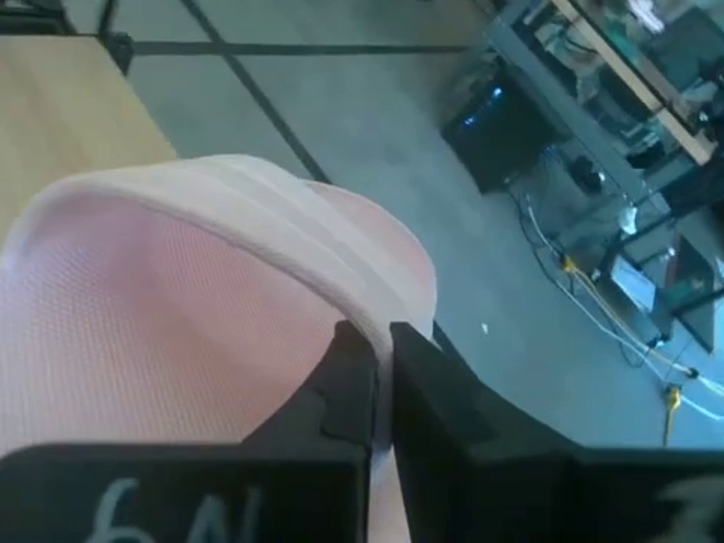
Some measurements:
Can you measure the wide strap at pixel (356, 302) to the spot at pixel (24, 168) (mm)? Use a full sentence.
From the wide strap at pixel (356, 302) to the spot at pixel (24, 168) it is 202 mm.
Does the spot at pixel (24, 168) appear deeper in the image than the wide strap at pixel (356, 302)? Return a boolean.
true
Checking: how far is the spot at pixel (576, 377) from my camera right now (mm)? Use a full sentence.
In camera coordinates, the spot at pixel (576, 377) has a depth of 2492 mm.
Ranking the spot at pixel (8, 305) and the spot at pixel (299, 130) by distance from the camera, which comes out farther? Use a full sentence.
Out of the spot at pixel (8, 305) and the spot at pixel (299, 130), the one further from the camera is the spot at pixel (299, 130).
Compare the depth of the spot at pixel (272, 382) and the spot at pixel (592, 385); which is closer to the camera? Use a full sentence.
Between the spot at pixel (592, 385) and the spot at pixel (272, 382), the nearer to the camera turns out to be the spot at pixel (272, 382).
